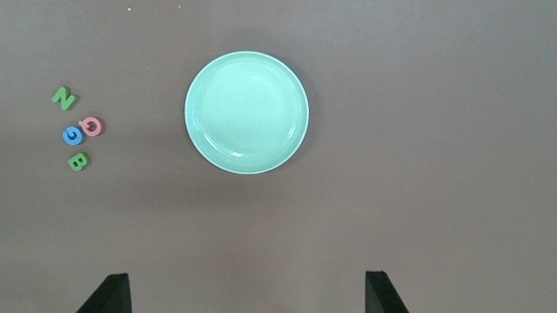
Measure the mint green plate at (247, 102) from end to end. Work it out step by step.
Physical size ≈ 19.8 cm
Opposite edges: (247, 50), (247, 173)
Size in the image = 173 - 50 = 123 px
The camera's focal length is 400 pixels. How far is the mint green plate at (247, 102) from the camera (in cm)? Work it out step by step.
Distance from the camera = focal length × physical size / size in the image = 400 × 19.8 / 123 = 64.4 cm
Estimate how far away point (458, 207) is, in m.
0.680
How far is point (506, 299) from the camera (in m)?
0.709
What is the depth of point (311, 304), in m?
0.722
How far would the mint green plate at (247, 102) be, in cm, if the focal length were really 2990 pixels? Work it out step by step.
Distance from the camera = focal length × physical size / size in the image = 2990 × 19.8 / 123 = 481.3 cm
